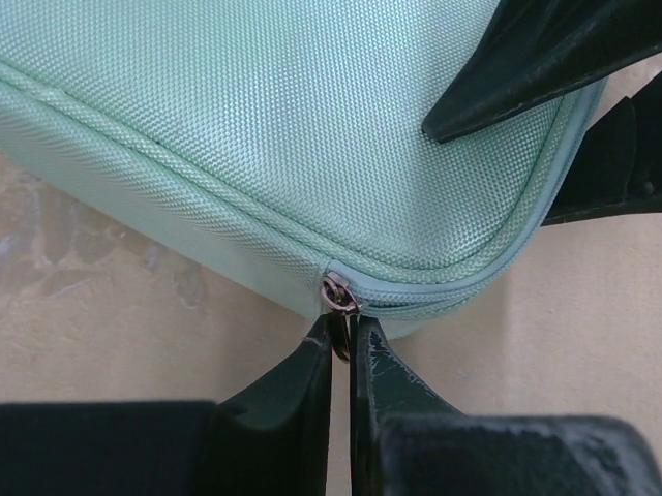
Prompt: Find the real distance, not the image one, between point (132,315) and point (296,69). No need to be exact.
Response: Roughly 13 cm

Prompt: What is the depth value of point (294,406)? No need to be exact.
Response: Roughly 8 cm

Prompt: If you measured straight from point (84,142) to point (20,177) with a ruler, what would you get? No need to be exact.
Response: Roughly 12 cm

